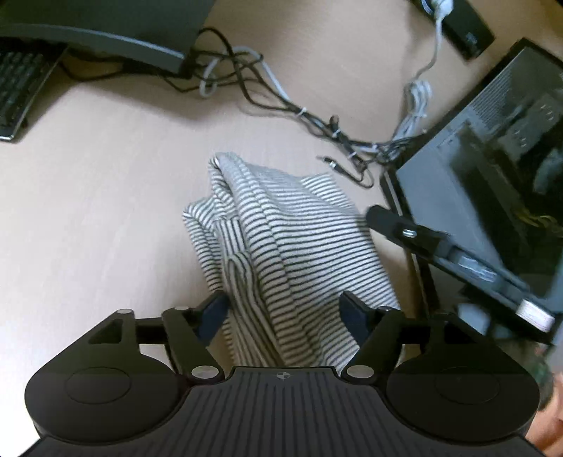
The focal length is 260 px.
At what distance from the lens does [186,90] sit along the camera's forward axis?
279 mm

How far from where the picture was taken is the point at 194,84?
0.294 metres

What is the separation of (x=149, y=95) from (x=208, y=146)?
10.2 cm

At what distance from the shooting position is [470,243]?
0.785 ft

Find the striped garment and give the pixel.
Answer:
(281,239)

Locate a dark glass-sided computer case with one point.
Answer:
[493,183]

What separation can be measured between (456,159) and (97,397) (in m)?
0.398

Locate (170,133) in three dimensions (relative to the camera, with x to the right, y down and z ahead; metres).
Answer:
(-0.104, -0.110, 0.231)

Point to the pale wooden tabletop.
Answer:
[105, 196]

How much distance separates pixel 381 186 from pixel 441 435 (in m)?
0.433

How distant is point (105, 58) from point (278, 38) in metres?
0.261

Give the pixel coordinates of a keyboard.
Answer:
(17, 91)

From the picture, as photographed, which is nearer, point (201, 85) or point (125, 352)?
point (125, 352)

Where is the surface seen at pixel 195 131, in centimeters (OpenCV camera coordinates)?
(-8.4, -11.9, 25.1)

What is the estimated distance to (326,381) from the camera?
0.061 m

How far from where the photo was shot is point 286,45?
0.334 meters

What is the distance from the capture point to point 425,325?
3.32 inches

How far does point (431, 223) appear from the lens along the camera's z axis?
0.985 ft

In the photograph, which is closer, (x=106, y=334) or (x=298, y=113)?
(x=106, y=334)

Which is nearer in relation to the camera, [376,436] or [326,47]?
[376,436]

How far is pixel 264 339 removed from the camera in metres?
0.147
